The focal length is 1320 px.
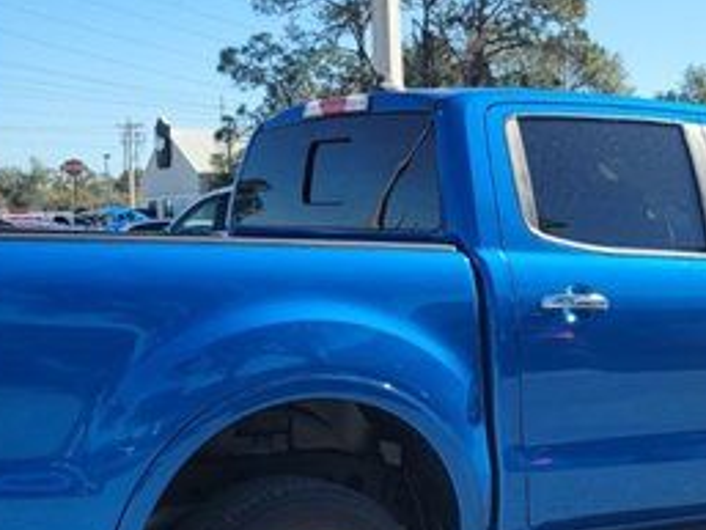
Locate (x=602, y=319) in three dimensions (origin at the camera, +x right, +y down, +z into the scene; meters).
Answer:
(0.79, 0.17, 4.13)

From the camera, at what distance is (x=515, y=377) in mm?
3996

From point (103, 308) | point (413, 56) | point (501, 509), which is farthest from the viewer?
point (413, 56)

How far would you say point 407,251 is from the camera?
391cm

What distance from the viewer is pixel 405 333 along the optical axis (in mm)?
3798

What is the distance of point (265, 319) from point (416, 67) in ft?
129

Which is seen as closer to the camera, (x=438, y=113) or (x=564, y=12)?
(x=438, y=113)

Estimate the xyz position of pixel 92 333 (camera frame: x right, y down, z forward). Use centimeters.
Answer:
(-66, 18, 337)

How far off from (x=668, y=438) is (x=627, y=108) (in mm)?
1170

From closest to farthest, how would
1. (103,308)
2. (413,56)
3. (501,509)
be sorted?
(103,308) < (501,509) < (413,56)

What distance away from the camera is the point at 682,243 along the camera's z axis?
4.52m

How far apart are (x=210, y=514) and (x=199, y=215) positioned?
1154 centimetres

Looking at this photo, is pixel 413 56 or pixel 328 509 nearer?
pixel 328 509

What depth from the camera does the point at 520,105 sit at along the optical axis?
14.5ft

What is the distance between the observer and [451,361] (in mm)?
3882

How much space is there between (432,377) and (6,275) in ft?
4.04

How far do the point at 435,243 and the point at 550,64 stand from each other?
41027 millimetres

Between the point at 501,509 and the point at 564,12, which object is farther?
the point at 564,12

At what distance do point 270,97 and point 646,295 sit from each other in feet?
135

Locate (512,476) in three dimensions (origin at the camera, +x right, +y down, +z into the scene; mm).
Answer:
(494, 654, 4018)

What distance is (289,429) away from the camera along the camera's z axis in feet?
12.9

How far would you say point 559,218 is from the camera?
169 inches

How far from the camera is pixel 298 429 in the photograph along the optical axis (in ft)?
13.0
